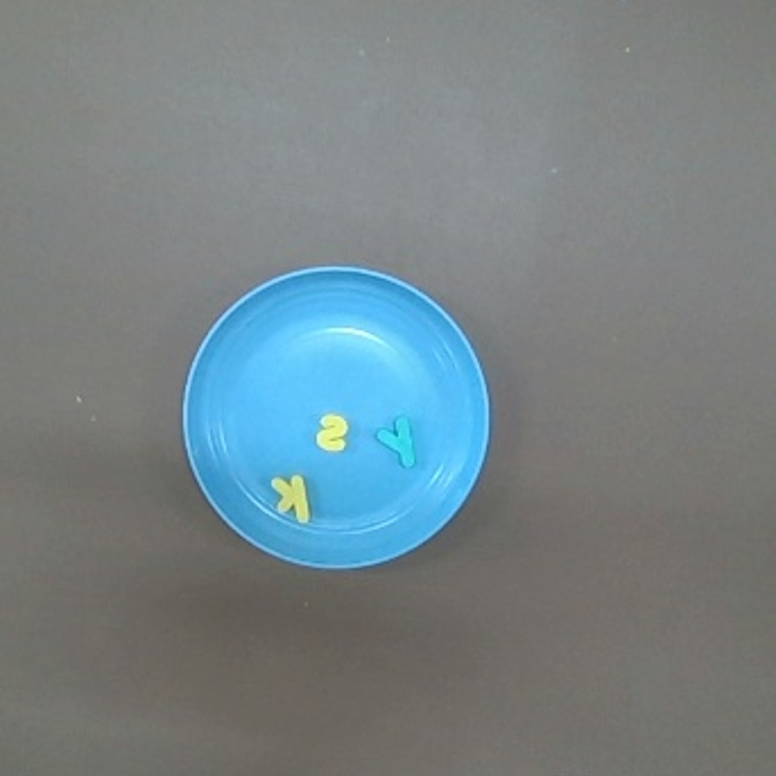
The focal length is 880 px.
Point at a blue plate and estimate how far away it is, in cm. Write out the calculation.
Position in the image: (335, 399)
Edge pixels: (184, 417), (487, 417)
Apparent size = 487 - 184 = 303 px
Physical size ≈ 19.6 cm
Depth = focal length × physical size / apparent size = 880 × 19.6 / 303 = 56.9 cm
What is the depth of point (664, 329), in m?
0.583
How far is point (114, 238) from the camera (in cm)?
56.6
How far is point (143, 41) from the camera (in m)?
0.542
